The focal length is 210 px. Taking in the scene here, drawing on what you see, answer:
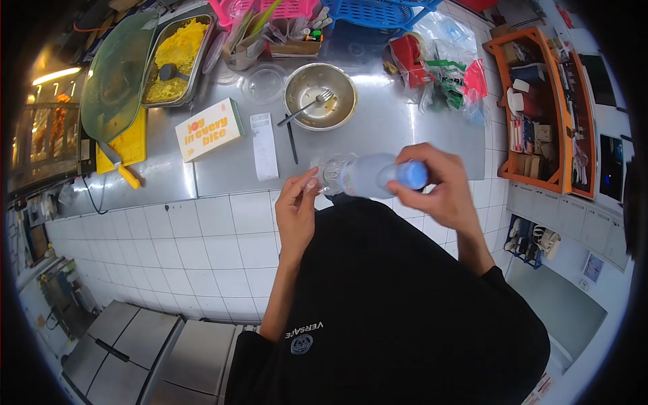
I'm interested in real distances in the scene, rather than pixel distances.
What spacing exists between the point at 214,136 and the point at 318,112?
0.922 feet

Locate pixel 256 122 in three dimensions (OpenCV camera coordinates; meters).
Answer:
(-0.176, -0.226, 0.493)

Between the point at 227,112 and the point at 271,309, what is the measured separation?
0.46m

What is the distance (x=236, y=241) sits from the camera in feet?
4.84

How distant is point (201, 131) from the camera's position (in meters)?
0.44

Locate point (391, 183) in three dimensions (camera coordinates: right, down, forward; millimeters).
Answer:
(77, -27, 226)

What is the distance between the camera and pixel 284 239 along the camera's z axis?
334 mm

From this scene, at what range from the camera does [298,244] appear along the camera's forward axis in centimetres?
33.0

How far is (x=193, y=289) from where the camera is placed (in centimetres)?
152.5

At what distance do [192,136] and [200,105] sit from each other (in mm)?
137

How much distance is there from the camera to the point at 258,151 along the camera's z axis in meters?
0.52

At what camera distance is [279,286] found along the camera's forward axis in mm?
344

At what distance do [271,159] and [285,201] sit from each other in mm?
239

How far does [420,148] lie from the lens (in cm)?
19.6

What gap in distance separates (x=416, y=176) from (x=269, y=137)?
1.379ft

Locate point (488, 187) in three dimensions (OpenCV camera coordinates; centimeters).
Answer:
(168.1, -20.8, 159.4)

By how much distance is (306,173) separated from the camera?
347 millimetres
